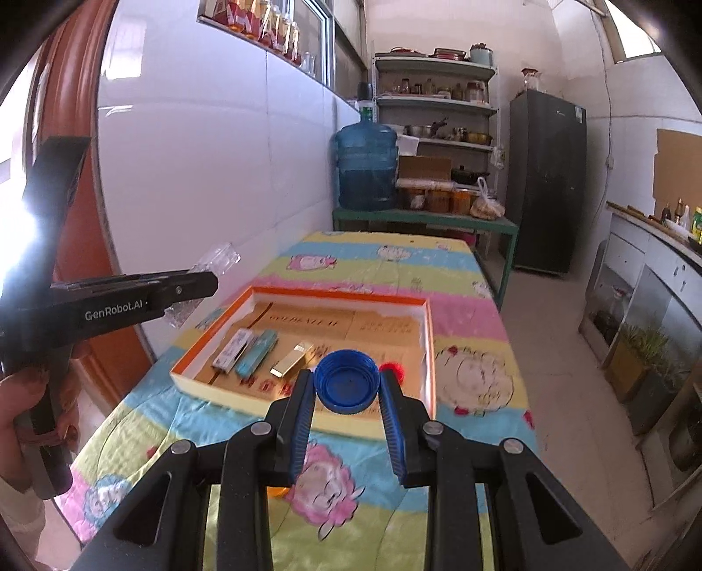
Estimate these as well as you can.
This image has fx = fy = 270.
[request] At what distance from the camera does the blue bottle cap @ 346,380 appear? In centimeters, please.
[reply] 12.2 cm
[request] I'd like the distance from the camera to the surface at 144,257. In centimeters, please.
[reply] 29.9 cm
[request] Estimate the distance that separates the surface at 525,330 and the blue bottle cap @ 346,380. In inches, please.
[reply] 56.8 in
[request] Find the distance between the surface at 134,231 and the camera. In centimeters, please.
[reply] 27.2 cm
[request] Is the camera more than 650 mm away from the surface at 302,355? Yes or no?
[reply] no
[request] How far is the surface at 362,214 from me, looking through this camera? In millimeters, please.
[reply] 1111 mm
